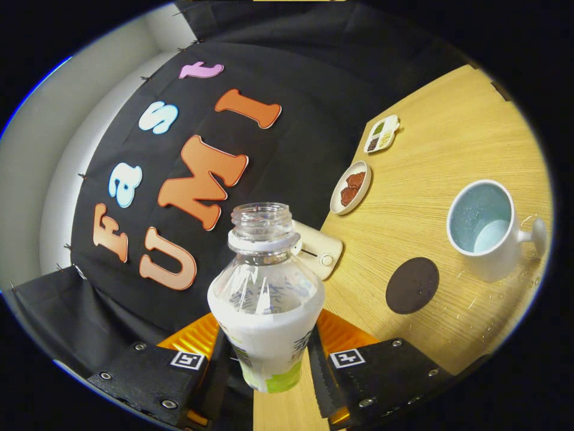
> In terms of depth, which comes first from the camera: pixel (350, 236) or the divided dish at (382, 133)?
Pixel (350, 236)
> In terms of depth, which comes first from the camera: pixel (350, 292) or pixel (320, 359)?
Pixel (320, 359)
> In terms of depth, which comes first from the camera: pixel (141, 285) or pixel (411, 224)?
Pixel (411, 224)
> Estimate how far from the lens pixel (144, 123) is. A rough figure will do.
~66 centimeters
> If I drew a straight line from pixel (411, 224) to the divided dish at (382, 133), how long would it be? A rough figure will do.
~41 centimeters
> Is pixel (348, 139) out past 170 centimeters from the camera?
No
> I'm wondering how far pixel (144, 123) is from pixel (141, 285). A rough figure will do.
~90 centimeters
